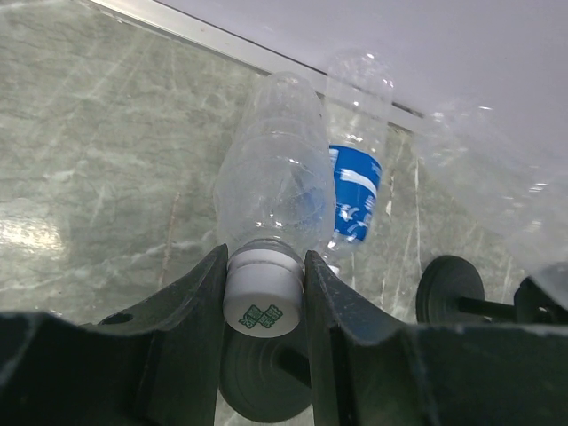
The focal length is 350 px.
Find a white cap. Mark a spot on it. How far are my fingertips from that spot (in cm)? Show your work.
Where the fingertips would meet: at (269, 256), depth ~ 14.9 cm
White cap: at (263, 288), depth ~ 12.3 cm
Forward = object depth - fingertip depth = 12.3 - 14.9 = -2.6 cm
Right of the fingertips ~ -0.1 cm
Down from the fingertips ~ 0.8 cm
Distance = sqrt(forward**2 + right**2 + down**2) = sqrt((-2.6)**2 + (-0.1)**2 + 0.8**2) = 2.7 cm
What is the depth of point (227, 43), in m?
0.298
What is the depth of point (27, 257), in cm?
21.8
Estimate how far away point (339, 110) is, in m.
0.347
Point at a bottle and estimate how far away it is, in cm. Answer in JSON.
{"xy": [275, 197], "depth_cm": 15.5}
